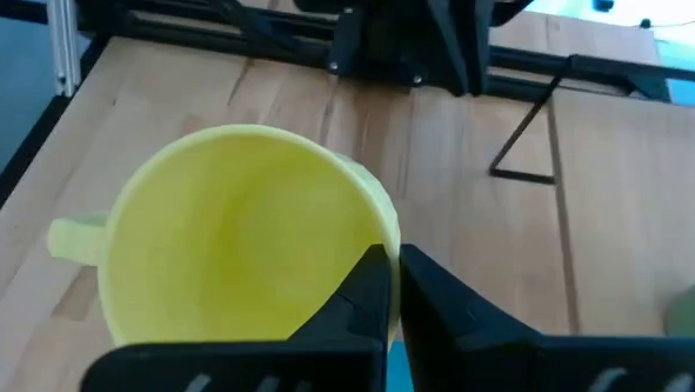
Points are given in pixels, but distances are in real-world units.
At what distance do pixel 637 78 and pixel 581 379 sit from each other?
0.598 m

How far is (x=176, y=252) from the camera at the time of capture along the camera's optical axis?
0.123 meters

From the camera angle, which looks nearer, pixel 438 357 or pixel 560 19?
pixel 438 357

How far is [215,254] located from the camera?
13.6 cm

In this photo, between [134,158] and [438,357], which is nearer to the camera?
[438,357]

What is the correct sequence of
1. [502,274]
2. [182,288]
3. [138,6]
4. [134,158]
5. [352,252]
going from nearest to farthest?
[182,288]
[352,252]
[502,274]
[134,158]
[138,6]

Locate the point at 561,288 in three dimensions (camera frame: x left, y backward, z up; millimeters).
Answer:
(-224, -388, -97)

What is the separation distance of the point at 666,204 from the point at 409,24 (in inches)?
8.95

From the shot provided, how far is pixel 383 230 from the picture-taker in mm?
94

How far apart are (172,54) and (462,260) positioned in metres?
0.455

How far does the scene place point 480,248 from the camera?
15.96 inches

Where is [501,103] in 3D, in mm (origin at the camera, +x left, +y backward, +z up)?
(-206, -499, 124)

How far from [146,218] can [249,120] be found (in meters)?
0.378

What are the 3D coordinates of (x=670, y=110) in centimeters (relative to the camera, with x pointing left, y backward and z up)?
(-27.1, -30.7, 7.2)

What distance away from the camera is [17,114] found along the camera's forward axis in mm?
462

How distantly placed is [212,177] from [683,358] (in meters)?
0.116

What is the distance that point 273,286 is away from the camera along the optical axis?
0.146 meters

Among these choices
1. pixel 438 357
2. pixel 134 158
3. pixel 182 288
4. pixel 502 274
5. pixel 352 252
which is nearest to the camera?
pixel 438 357

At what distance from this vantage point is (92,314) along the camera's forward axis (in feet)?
1.186

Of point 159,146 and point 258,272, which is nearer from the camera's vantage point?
point 258,272

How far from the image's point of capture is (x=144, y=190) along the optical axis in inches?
4.14

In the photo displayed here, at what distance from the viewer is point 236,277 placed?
0.461 ft

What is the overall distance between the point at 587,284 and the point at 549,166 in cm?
25.2
